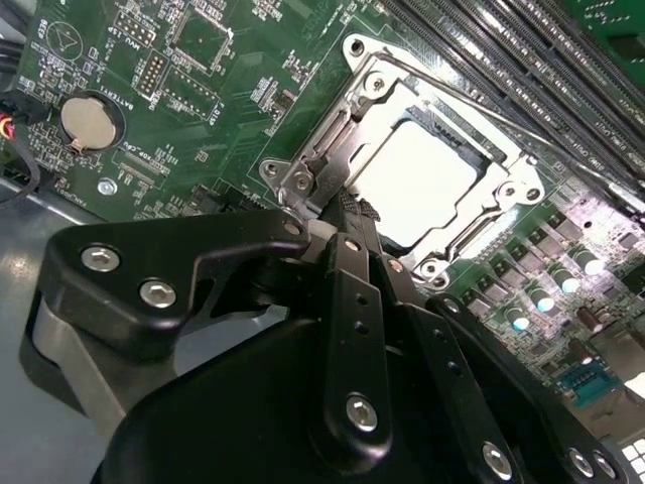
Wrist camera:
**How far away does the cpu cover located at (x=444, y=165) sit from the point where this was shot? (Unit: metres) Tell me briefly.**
The distance from the camera to the cpu cover located at (x=444, y=165) is 0.15 m.

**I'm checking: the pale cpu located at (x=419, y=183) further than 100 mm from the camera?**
Yes.

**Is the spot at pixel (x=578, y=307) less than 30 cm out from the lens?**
Yes.

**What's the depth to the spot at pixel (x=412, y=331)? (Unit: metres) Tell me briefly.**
Seen from the camera, the spot at pixel (x=412, y=331) lies at a depth of 0.09 m.

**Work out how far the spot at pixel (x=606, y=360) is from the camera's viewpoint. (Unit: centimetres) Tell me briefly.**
The spot at pixel (x=606, y=360) has a depth from the camera of 20 cm.

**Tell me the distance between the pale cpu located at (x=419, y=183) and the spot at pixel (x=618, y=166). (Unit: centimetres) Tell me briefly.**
Straight-line distance, the pale cpu located at (x=419, y=183) to the spot at pixel (x=618, y=166): 8 cm.

